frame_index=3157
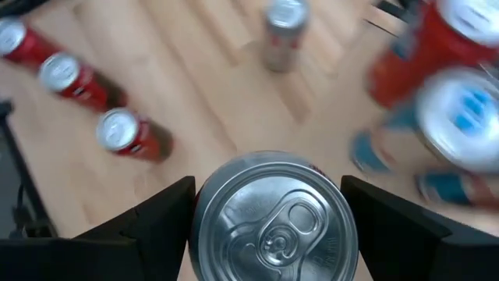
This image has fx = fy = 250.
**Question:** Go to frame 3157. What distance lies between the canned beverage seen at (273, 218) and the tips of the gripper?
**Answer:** 0.026 m

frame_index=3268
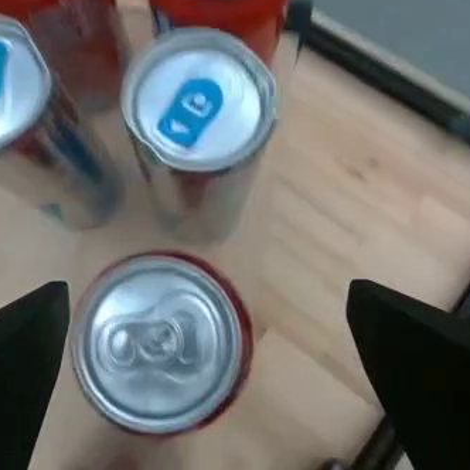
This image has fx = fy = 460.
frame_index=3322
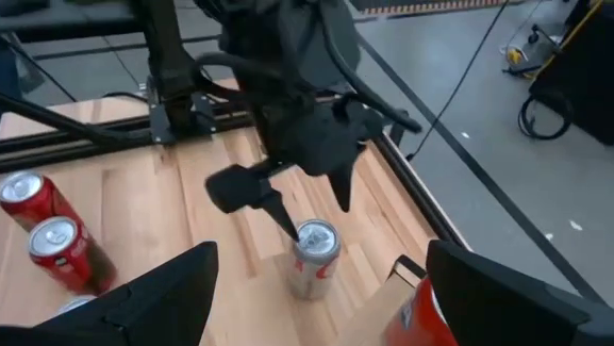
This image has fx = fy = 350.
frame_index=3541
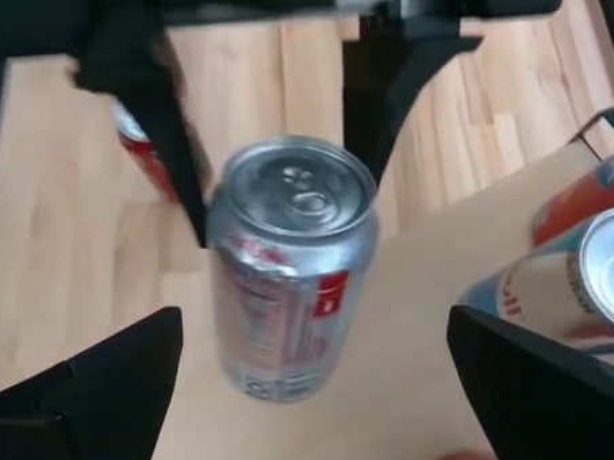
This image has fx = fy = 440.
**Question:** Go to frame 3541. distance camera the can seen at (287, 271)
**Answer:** 0.140 m

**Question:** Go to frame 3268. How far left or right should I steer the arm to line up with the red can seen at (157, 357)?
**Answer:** 0.014 m to the left

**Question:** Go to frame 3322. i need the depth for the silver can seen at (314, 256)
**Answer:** 0.408 m

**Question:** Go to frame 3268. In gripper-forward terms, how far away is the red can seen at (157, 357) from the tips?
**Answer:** 0.025 m

